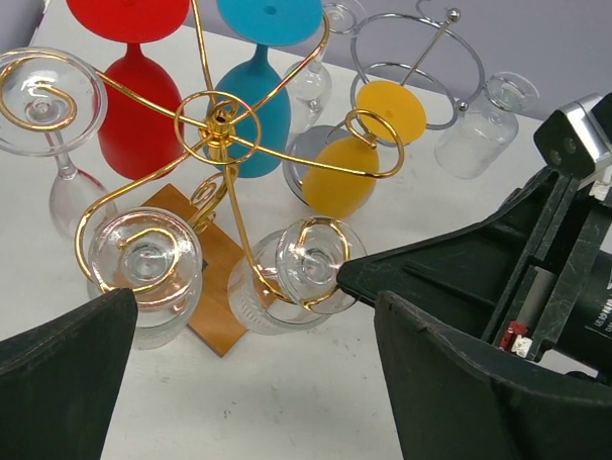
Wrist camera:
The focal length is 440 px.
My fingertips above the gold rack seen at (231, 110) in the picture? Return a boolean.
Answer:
False
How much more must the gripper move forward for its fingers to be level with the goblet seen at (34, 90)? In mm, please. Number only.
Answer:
137
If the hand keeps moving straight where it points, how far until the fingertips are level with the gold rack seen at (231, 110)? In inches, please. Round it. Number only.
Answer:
6
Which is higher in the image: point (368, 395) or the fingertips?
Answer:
The fingertips
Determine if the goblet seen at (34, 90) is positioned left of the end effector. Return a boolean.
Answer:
True
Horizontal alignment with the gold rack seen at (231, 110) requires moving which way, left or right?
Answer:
left
